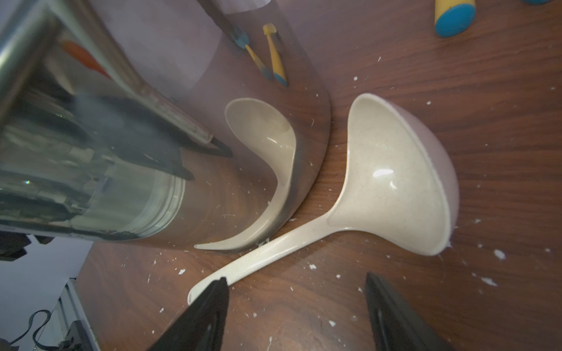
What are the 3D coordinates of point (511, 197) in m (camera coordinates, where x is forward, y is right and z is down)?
(0.110, 0.126, 0.011)

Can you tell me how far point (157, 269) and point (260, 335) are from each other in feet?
0.722

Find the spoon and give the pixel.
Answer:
[380, 176]

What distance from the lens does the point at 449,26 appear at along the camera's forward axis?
0.510 ft

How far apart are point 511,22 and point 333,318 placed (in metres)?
0.234

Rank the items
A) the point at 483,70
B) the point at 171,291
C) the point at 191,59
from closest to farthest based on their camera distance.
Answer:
the point at 191,59, the point at 483,70, the point at 171,291

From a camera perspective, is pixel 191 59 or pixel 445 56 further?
pixel 445 56

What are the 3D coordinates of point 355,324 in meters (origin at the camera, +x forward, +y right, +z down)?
(0.130, 0.046, 0.091)

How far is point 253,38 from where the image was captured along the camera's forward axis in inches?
4.48

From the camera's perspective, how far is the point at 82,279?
0.489m

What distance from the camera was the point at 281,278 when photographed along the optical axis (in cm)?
17.1

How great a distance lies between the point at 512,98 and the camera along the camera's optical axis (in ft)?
0.409

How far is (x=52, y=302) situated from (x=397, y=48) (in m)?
0.889

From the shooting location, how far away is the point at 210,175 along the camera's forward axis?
117 mm

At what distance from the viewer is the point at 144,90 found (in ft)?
0.272

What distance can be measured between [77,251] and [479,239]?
2.624 feet

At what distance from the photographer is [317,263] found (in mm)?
159

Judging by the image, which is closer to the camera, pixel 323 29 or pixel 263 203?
pixel 263 203
